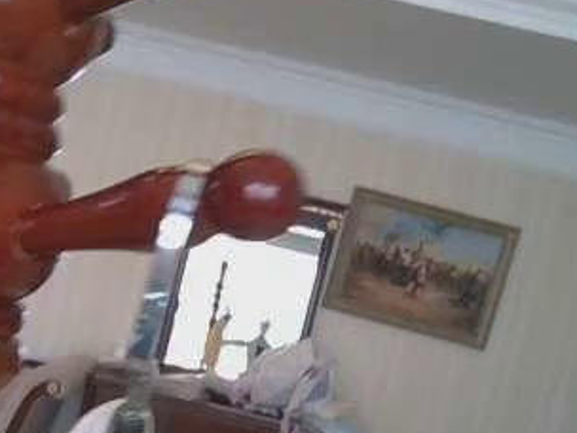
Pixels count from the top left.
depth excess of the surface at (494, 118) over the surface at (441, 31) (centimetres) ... 77
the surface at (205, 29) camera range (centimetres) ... 335
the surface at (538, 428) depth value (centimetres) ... 356
